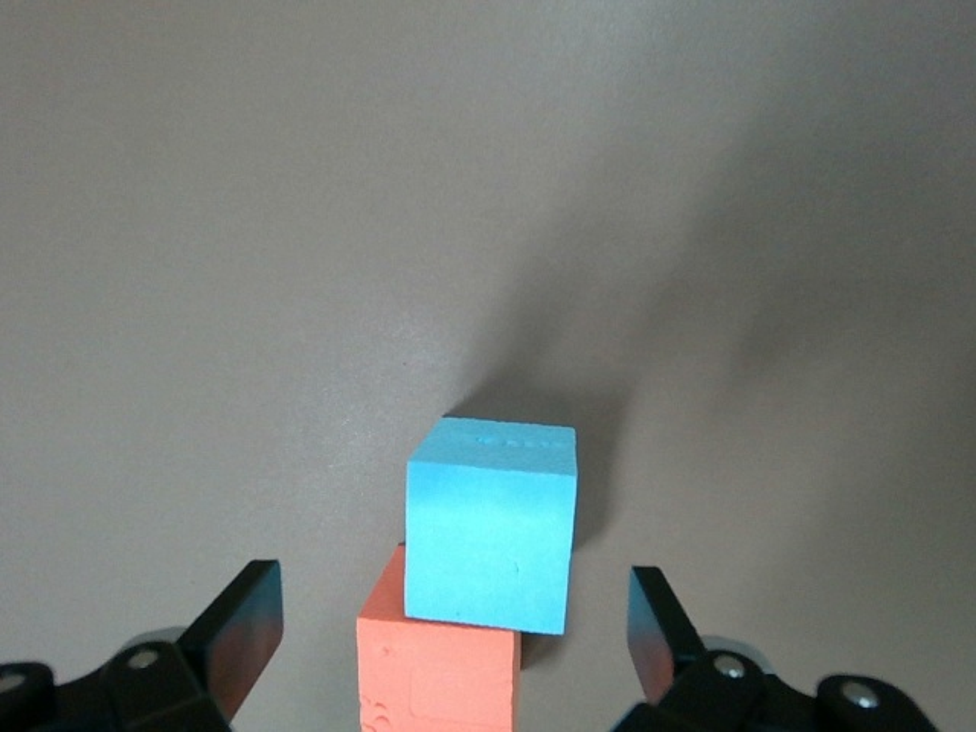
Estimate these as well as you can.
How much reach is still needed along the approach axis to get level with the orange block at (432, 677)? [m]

Still 0.052 meters.

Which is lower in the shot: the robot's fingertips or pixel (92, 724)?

In the shot, pixel (92, 724) appears lower than the robot's fingertips.

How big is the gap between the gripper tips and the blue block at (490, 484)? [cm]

It's 4.8 centimeters.

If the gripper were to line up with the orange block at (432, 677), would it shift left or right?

Easy: left.

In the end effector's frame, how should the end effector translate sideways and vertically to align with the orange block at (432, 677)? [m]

Shift 0.013 meters to the left and 0.058 meters down.

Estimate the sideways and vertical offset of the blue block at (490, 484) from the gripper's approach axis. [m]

The in-plane displacement from the gripper axis to the blue block at (490, 484) amounts to 0.009 meters to the right and 0.020 meters up.

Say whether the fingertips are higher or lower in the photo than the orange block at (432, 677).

The fingertips are higher in the photo.

